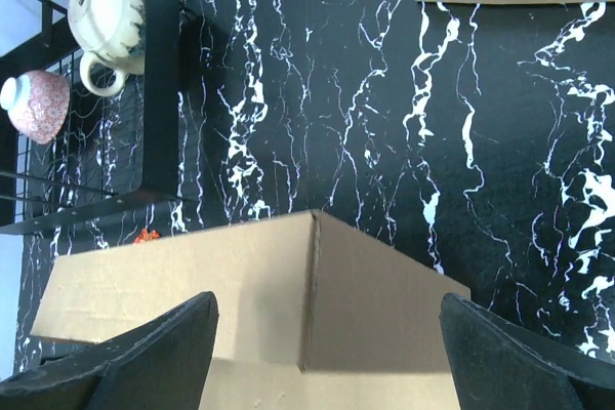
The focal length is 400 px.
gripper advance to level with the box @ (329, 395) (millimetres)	53
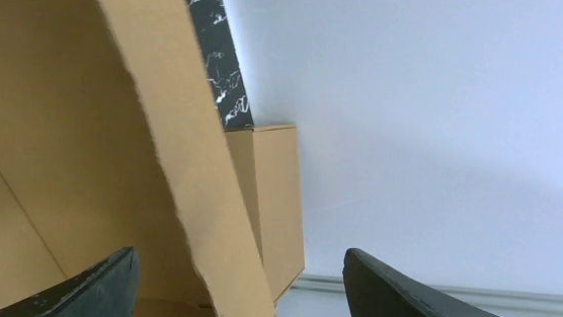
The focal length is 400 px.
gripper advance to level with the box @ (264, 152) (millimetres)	329
